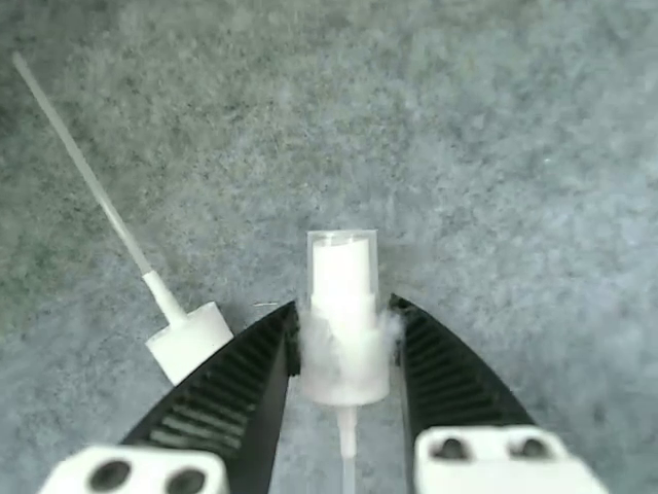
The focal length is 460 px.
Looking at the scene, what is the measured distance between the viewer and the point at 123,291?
0.518 feet

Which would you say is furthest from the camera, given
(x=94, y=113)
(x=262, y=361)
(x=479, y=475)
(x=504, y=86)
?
(x=94, y=113)

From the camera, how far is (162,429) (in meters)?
0.082

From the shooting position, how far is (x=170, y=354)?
0.134m

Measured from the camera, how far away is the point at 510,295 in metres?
0.132

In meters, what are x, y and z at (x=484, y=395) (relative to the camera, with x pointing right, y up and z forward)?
(0.029, -0.028, 0.088)

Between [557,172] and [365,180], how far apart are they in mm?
52

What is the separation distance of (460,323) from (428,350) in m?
0.035

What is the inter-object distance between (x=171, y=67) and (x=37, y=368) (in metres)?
0.118

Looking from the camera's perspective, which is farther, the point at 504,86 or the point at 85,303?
the point at 85,303

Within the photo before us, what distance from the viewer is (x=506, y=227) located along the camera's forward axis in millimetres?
130

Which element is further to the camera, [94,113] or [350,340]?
[94,113]

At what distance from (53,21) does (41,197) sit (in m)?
0.057

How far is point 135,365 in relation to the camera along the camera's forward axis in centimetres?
16.1

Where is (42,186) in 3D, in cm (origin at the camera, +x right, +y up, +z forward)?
(-9.7, 2.0, 15.9)

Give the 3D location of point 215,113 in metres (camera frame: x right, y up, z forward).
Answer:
(-0.035, 0.041, 0.142)

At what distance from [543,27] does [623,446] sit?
11.7cm

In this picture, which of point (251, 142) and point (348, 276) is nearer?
point (348, 276)

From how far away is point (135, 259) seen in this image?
0.509 feet

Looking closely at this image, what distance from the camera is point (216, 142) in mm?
144

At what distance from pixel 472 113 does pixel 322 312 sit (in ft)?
0.222

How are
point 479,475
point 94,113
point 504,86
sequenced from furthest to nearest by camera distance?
point 94,113
point 504,86
point 479,475

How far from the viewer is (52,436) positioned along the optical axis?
173mm
